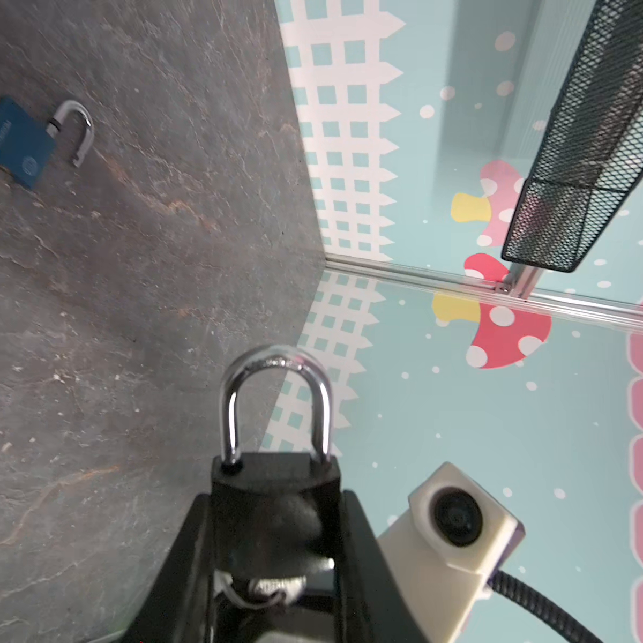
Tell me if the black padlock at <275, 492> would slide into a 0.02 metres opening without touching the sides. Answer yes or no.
no

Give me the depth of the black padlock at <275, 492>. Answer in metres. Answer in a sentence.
Along the camera's viewing axis, the black padlock at <275, 492> is 0.082 metres out.

